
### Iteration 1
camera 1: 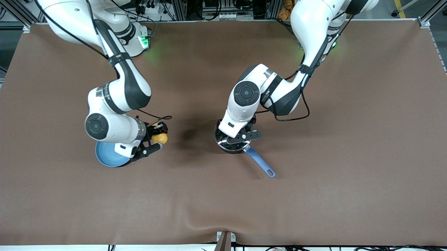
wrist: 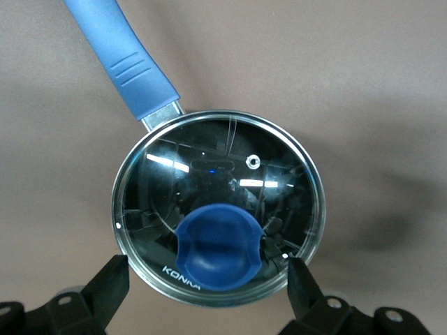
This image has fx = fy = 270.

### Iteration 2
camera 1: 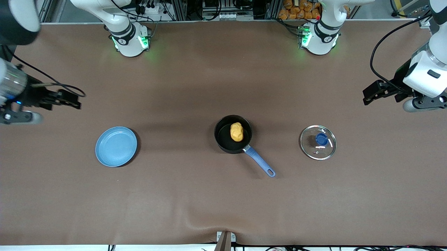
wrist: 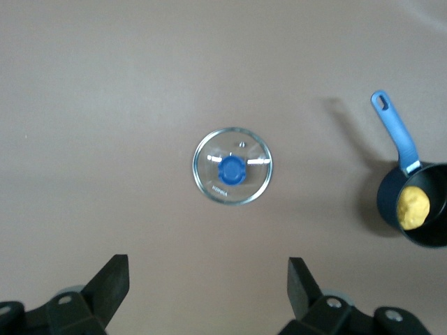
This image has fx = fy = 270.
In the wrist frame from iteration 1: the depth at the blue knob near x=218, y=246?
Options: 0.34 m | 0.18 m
0.18 m
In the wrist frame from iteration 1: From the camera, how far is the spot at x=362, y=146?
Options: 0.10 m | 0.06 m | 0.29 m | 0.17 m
0.29 m
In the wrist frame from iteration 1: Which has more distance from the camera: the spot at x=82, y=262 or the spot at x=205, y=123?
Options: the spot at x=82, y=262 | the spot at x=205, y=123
the spot at x=82, y=262
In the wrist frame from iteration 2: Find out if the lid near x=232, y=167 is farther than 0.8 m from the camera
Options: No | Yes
No
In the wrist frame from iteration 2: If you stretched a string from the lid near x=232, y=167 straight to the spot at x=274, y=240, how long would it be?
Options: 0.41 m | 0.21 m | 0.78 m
0.21 m
